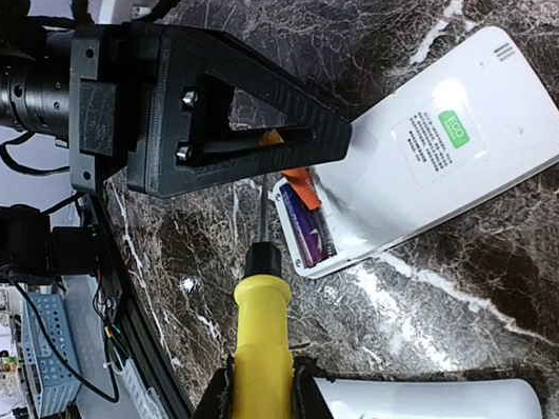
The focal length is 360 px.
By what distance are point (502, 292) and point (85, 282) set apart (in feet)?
1.776

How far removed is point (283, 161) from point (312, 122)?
18mm

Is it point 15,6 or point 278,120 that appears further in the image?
point 278,120

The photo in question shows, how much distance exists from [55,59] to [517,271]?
0.688 feet

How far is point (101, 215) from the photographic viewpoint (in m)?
0.433

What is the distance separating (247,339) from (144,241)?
0.882ft

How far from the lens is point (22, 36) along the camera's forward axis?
12.0cm

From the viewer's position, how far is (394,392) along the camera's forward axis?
138mm

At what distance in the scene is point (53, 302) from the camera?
0.605 meters

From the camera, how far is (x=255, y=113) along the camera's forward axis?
0.224m

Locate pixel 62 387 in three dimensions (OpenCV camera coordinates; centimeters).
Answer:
(-39.1, 33.0, 52.0)

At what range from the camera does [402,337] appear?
14.9cm

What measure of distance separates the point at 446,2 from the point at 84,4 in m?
0.155

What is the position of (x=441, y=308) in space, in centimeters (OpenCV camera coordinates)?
(6.8, 4.2, 13.7)

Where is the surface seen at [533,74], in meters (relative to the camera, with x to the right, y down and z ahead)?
(0.088, -0.046, 0.097)

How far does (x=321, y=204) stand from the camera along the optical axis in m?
0.165

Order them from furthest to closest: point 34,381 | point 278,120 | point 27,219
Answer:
point 34,381
point 27,219
point 278,120

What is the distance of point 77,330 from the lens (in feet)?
1.821

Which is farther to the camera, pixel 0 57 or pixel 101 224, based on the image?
pixel 101 224

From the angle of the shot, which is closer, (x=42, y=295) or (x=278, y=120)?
(x=278, y=120)

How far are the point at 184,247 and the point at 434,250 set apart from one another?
7.83 inches

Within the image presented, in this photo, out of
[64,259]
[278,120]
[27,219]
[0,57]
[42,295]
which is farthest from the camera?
[42,295]

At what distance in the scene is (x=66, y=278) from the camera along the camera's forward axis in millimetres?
601
